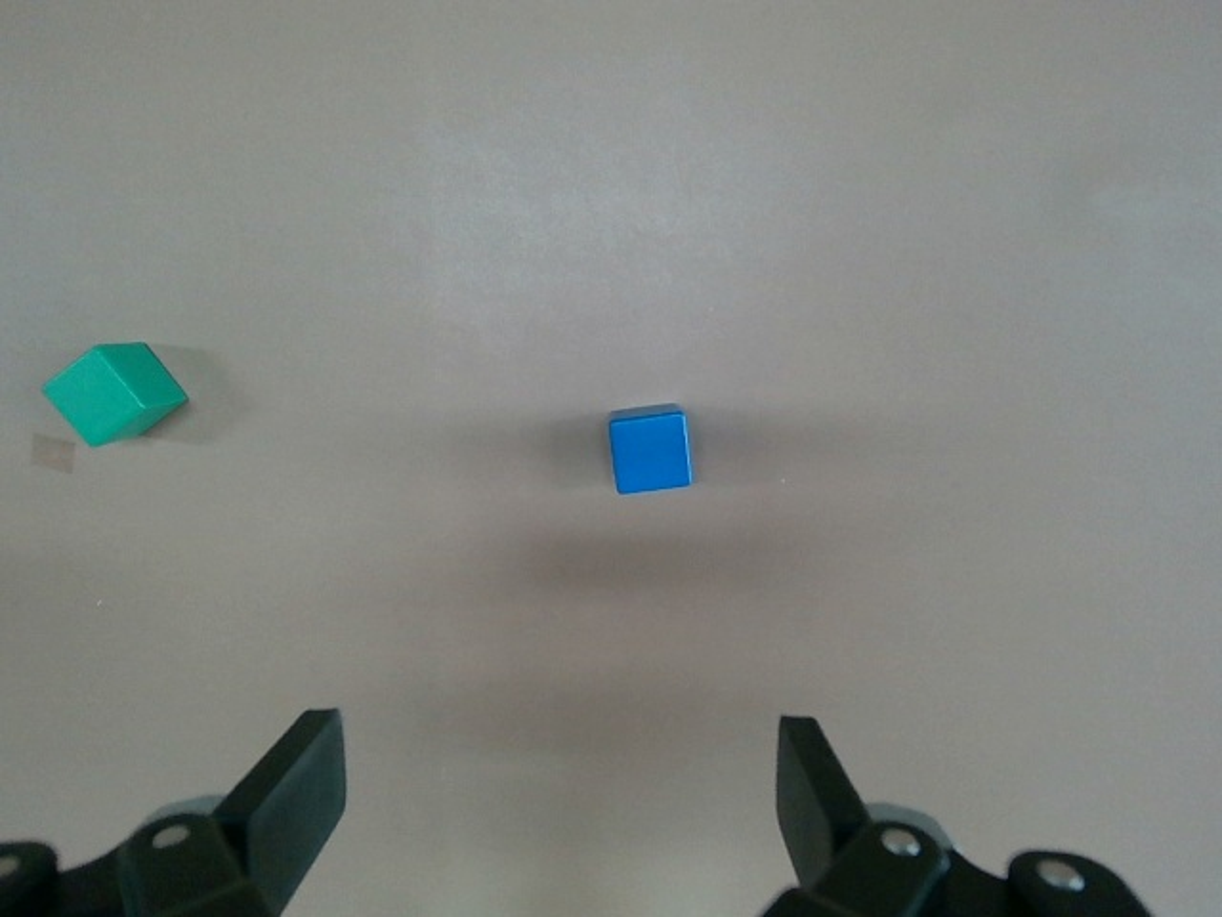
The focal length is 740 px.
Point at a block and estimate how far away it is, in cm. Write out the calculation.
Pixel: (117, 390)
Endpoints: (73, 425), (158, 360)
Apparent size = sqrt((158 - 73)**2 + (425 - 360)**2) = 107 px
Actual size ~ 6.7 cm
Distance from the camera = focal length * actual size / apparent size = 740 * 6.7 / 107 = 46.3 cm
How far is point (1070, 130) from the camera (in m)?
0.49
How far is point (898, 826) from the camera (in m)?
0.11
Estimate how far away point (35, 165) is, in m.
0.49
